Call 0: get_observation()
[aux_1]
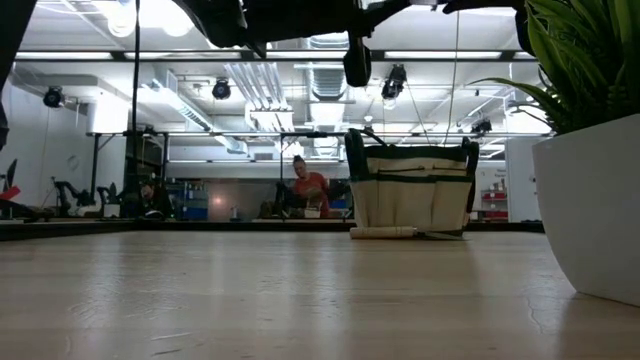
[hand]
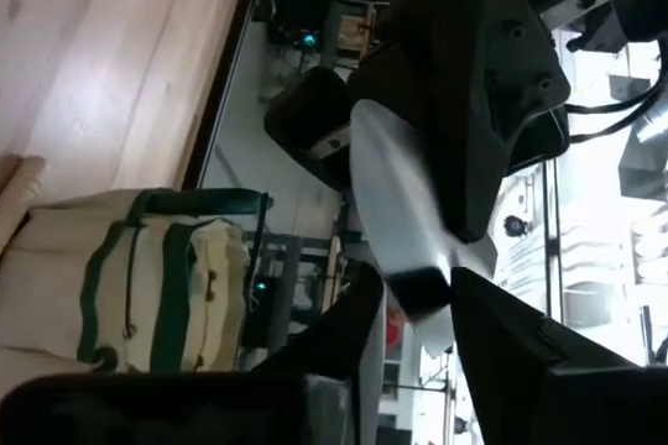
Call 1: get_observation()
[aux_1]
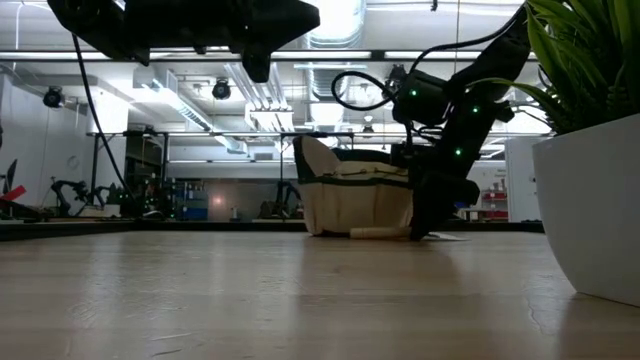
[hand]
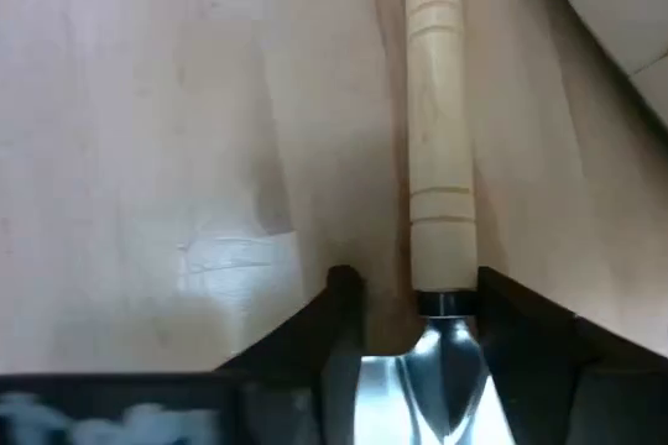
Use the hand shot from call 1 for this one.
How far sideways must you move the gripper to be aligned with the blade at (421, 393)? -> Best guess: 0.002 m left.
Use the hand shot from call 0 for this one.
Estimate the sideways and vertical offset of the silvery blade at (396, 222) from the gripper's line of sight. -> 0.008 m left and 0.016 m up, roughly.
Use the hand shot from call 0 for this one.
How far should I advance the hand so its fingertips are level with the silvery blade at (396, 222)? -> Looks like 0.007 m.
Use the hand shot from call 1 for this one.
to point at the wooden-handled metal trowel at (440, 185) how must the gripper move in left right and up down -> About 0.002 m right and 0.030 m up.
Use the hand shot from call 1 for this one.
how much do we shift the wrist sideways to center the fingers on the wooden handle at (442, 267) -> Roughly 0.002 m right for the wooden handle at (442, 267).
